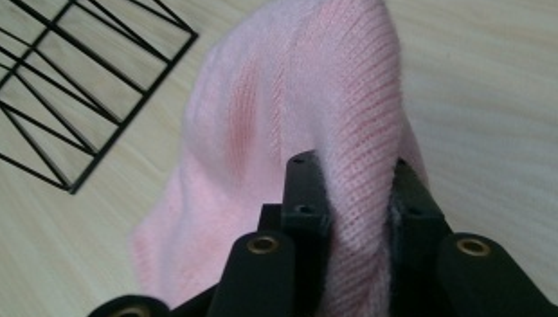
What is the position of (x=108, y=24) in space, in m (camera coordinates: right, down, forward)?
(-0.160, -0.127, 0.378)

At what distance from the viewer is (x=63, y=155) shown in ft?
1.105

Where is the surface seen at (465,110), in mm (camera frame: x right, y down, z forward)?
(105, -27, 212)

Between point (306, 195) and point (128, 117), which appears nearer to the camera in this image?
point (306, 195)

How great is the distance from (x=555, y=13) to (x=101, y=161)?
1.070 ft

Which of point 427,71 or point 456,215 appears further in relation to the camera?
point 427,71

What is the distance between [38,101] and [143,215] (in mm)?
191

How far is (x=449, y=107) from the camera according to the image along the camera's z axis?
0.216m

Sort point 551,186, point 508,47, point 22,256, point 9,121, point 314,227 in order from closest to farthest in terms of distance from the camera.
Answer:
point 314,227, point 551,186, point 508,47, point 22,256, point 9,121

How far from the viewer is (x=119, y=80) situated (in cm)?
34.5

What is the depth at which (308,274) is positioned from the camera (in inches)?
3.08

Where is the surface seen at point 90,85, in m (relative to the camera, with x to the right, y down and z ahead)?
(-0.167, -0.065, 0.358)

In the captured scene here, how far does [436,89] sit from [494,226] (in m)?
0.084

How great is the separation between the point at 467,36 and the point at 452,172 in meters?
0.086

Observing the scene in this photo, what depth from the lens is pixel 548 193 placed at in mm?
182

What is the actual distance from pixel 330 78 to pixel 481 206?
0.482 feet

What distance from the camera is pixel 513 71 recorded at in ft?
0.686

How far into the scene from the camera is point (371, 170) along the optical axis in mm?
80

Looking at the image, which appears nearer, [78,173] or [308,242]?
[308,242]

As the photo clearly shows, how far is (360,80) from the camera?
82 mm

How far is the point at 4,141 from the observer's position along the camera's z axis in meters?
0.380

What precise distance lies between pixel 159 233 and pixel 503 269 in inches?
8.68

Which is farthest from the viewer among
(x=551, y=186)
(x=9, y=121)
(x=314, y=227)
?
(x=9, y=121)
